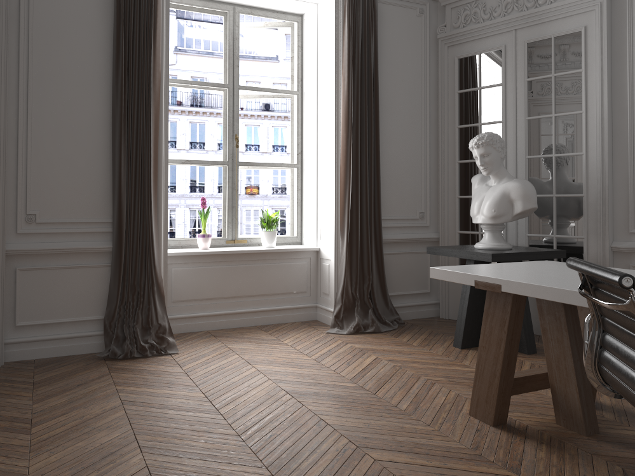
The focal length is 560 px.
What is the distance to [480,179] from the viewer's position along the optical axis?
4.57 meters

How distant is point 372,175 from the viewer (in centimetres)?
504

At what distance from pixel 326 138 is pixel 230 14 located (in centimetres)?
151

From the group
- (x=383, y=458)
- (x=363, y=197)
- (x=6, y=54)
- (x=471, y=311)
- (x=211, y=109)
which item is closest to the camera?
(x=383, y=458)

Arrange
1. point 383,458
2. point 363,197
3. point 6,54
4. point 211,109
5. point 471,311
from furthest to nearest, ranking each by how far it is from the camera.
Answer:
point 211,109
point 363,197
point 471,311
point 6,54
point 383,458

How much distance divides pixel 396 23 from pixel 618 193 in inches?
98.6

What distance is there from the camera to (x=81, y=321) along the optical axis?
13.7 feet

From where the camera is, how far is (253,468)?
241cm

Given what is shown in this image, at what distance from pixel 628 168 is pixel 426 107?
1.93 m

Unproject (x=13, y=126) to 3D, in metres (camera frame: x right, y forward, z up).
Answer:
(-2.14, 3.91, 0.79)

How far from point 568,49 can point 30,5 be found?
163 inches

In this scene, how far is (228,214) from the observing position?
5312mm

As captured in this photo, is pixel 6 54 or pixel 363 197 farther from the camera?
pixel 363 197

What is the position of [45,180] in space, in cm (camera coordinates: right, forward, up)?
(-196, 402, 41)

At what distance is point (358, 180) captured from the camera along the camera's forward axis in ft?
16.3

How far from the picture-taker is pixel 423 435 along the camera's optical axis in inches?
108

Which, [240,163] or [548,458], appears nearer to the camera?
[548,458]

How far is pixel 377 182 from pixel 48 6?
2.98 metres

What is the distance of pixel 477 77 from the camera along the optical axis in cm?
511

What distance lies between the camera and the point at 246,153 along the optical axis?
27.2 feet

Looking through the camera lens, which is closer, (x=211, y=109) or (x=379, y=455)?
(x=379, y=455)

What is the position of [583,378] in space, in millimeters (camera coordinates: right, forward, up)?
(1291, 2788, -677)

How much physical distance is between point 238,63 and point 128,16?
132cm
